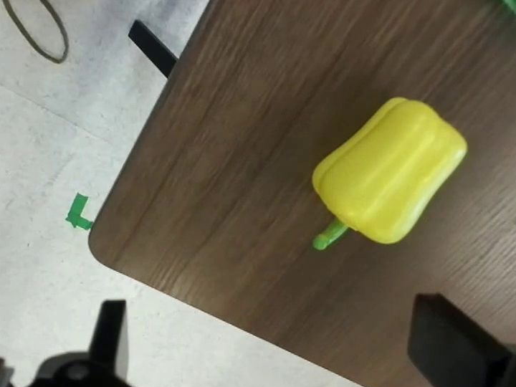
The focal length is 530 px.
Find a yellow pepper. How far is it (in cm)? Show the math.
Location: (390, 173)
Edges: (341, 144), (417, 220)
Apparent size = √((417 - 341)² + (220 - 144)²) = 107 px
Physical size ≈ 4.6 cm
Distance from the camera = focal length · physical size / apparent size = 530 · 4.6 / 107 = 22.8 cm
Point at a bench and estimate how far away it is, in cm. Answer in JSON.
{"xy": [219, 208], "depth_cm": 28.0}
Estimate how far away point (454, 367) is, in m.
0.138
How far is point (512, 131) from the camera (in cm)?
24.8
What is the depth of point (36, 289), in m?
1.233
